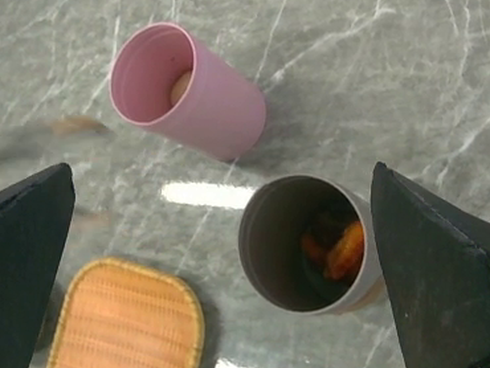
**What would you say the width of the pink cup is?**
95 millimetres.

**Find the distance between the woven orange-yellow tray and the camera.**
595 millimetres.

**Give me the range from the camera to the pink cup.**
533 millimetres.

**Whats the length of the pink cup**
181 millimetres.

